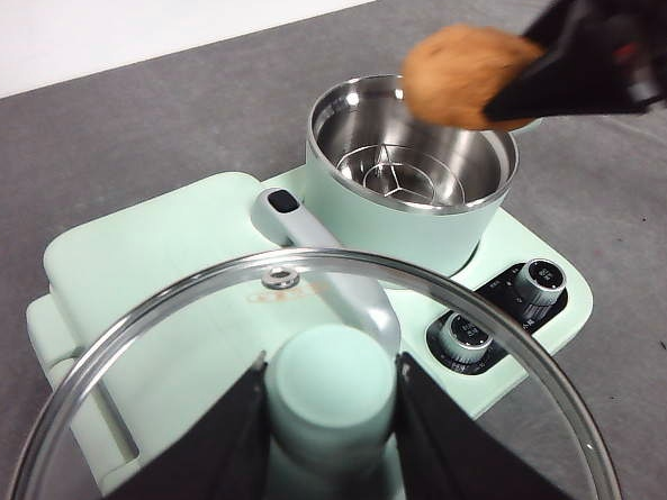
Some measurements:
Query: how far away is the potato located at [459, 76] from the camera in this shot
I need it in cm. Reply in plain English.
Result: Seen from the camera, the potato located at [459, 76] lies at a depth of 29.4 centimeters.
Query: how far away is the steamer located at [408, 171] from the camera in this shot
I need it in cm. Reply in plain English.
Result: The image puts the steamer located at [408, 171] at a depth of 44.4 centimeters.
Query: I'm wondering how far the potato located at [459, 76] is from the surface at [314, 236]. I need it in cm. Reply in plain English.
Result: As the crow flies, the surface at [314, 236] to the potato located at [459, 76] is 12.8 centimeters.
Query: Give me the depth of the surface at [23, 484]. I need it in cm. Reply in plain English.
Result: By my estimate, the surface at [23, 484] is 12.9 centimeters from the camera.
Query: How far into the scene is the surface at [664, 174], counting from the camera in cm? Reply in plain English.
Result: The z-distance from the camera to the surface at [664, 174] is 61.8 centimeters.
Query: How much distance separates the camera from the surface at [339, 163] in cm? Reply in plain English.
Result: From where the picture was taken, the surface at [339, 163] is about 42.3 centimeters away.
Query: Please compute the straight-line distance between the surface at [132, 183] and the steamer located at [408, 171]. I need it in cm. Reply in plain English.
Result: Going straight from the surface at [132, 183] to the steamer located at [408, 171] covers 27.3 centimeters.
